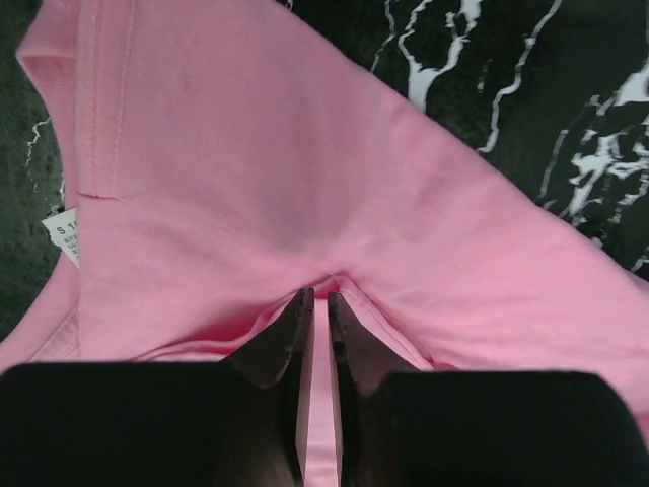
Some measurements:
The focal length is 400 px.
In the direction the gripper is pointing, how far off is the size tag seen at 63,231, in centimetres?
1.9
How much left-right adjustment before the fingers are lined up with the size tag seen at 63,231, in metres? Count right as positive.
-0.099
